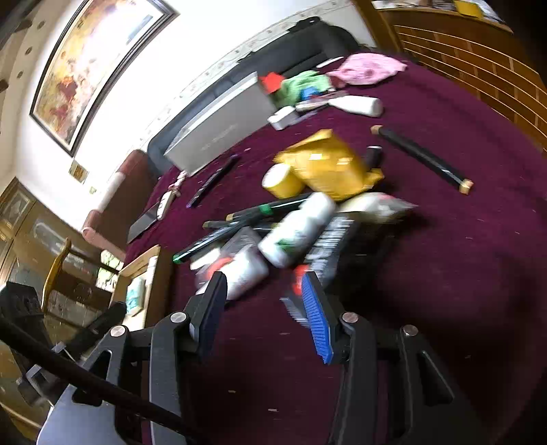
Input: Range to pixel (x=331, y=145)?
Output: 153mm
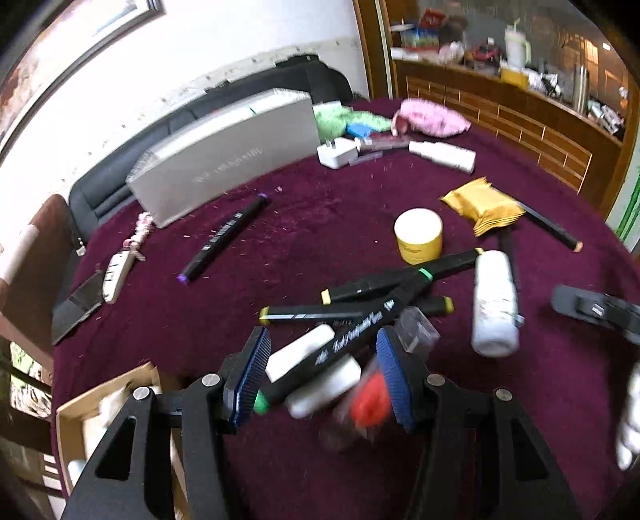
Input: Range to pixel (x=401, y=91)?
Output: 1029mm
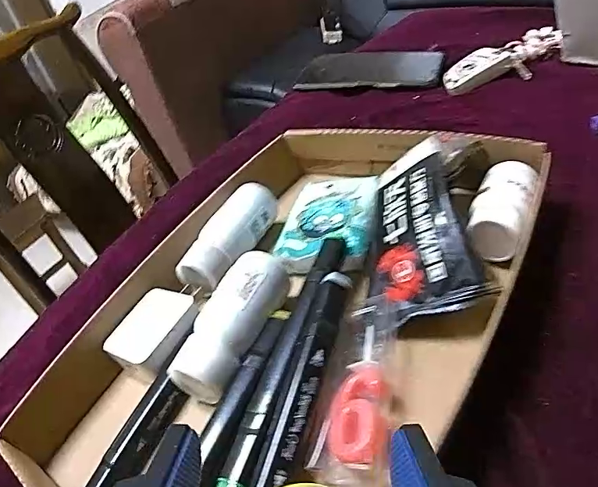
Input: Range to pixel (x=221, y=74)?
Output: 1416mm
